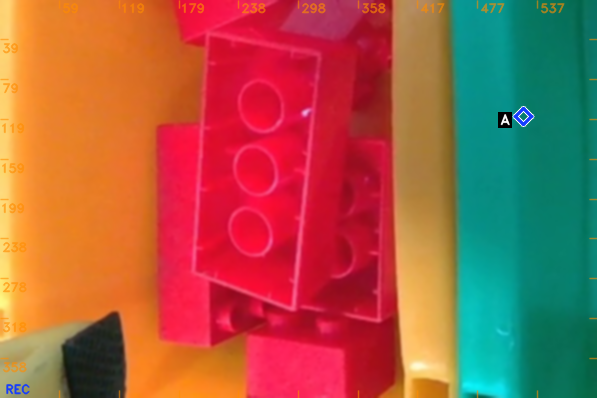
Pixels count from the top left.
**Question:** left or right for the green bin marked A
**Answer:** right

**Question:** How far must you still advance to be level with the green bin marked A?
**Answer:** 2.7cm

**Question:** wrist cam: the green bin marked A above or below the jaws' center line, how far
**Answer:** up: 2.4cm

